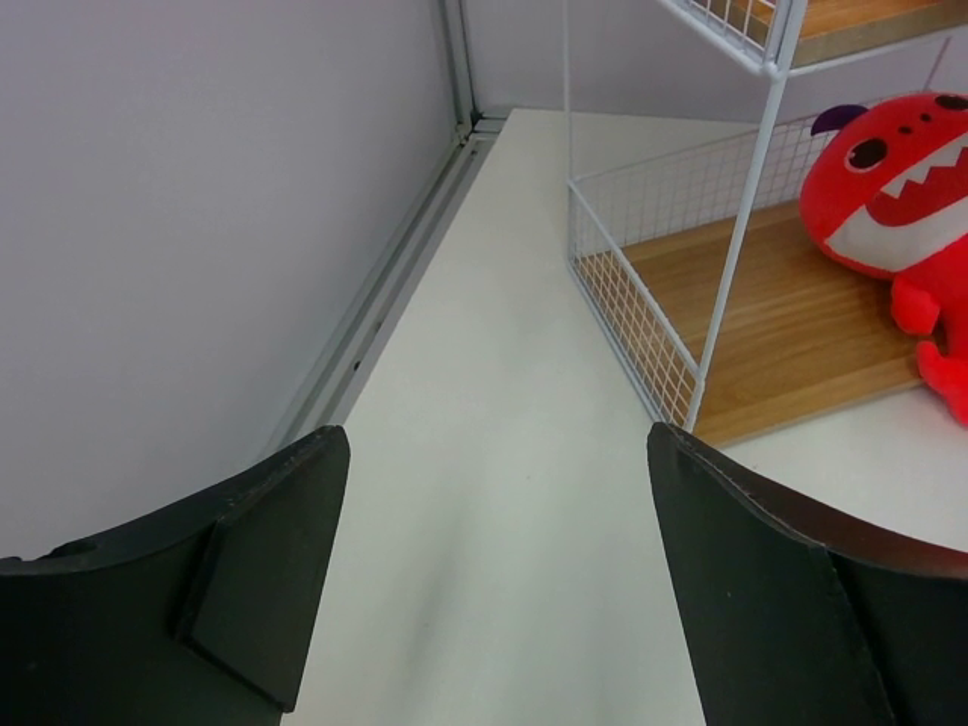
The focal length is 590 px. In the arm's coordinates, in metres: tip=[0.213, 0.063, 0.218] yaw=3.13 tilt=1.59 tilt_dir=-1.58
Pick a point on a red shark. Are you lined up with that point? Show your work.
Red shark: at (885, 189)
Spot straight below the gripper: (537, 664)
Gap right in the picture ≈ 0.234 m
Gap up in the picture ≈ 0.244 m
Picture right, in the arm's axes = (cos(yaw), sin(yaw)) = (cos(3.13), sin(3.13)) = (-1.000, 0.012)
Picture up, in the arm's axes = (-sin(yaw), cos(yaw)) = (-0.012, -1.000)
Move = gap right × picture right + gap up × picture up = 0.234 × (-1.000, 0.012) + 0.244 × (-0.012, -1.000) = (-0.237, -0.241) m
Target = tip + move = (0.213, 0.063) + (-0.237, -0.241) = (-0.024, -0.178) m
Distance to move = √((-0.237)² + (-0.241)²) = 0.338 m
Lined up (within 0.02 m)? 0.338 ≥ 0.02, so no
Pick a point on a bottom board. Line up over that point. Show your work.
Bottom board: at (811, 344)
Spot straight below the gripper: (537, 664)
Gap right in the picture ≈ 0.194 m
Gap up in the picture ≈ 0.190 m
Picture right, in the arm's axes = (cos(yaw), sin(yaw)) = (cos(3.13), sin(3.13)) = (-1.000, 0.012)
Picture up, in the arm's axes = (-sin(yaw), cos(yaw)) = (-0.012, -1.000)
Move = gap right × picture right + gap up × picture up = 0.194 × (-1.000, 0.012) + 0.190 × (-0.012, -1.000) = (-0.196, -0.188) m
Target = tip + move = (0.213, 0.063) + (-0.196, -0.188) = (0.017, -0.125) m
Distance to move = √((-0.196)² + (-0.188)²) = 0.272 m
Already lined up (within 0.02 m)? 0.272 ≥ 0.02, so no
